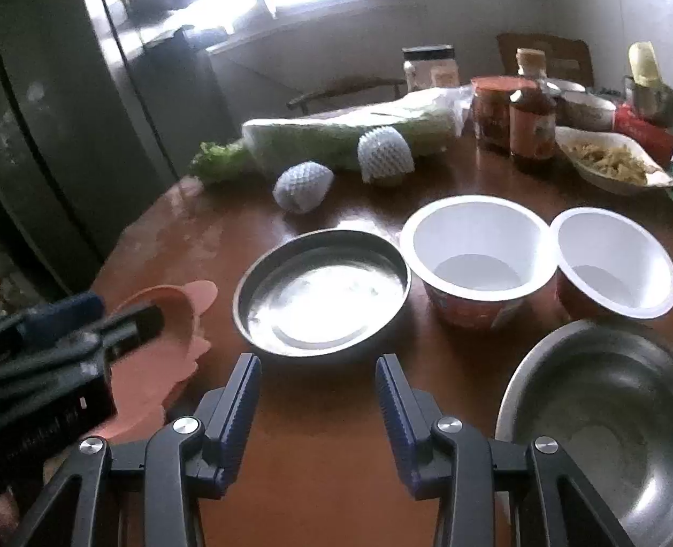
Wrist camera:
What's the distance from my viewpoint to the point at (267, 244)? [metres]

~0.345 m

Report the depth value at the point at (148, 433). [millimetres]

~162 mm

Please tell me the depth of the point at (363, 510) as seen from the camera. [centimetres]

~14.4 cm

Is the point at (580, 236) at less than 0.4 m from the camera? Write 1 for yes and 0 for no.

1

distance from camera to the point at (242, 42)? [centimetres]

~109.1 cm

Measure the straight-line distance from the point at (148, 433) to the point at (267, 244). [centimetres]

~22.8 cm

